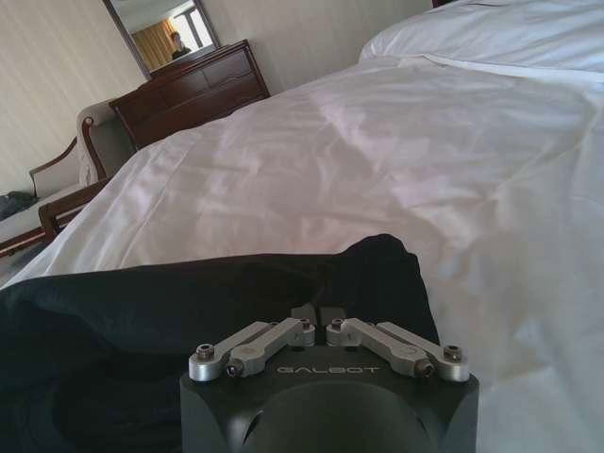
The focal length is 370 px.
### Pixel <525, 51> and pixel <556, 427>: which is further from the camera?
pixel <525, 51>

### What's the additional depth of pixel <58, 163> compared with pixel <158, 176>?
239.6 cm

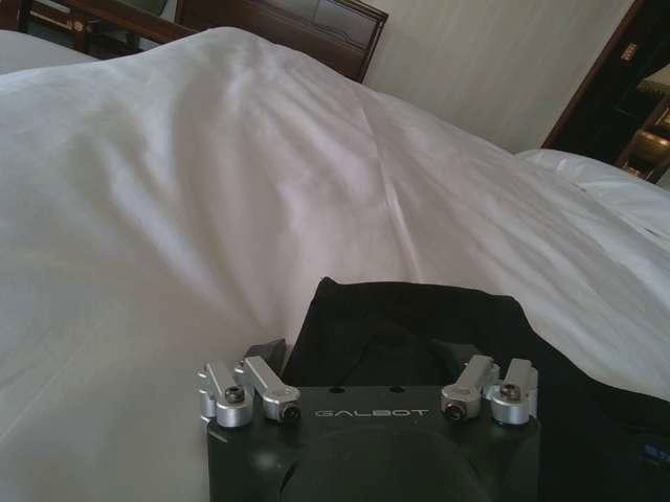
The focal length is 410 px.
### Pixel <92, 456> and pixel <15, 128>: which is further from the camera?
pixel <15, 128>

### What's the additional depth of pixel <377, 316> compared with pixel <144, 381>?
7.4 cm

